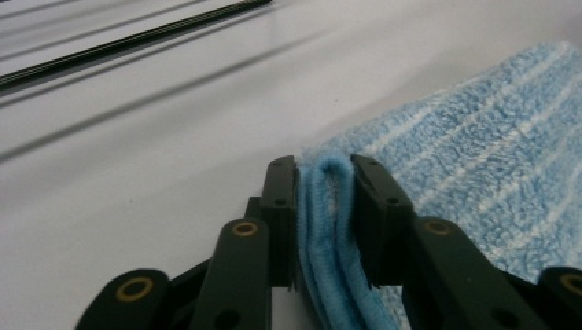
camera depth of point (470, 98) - 4.9 in.
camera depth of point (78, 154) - 4.1 in.
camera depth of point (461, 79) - 6.2 in.
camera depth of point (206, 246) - 4.0 in.
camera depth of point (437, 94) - 5.1 in.
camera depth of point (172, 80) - 4.8 in.
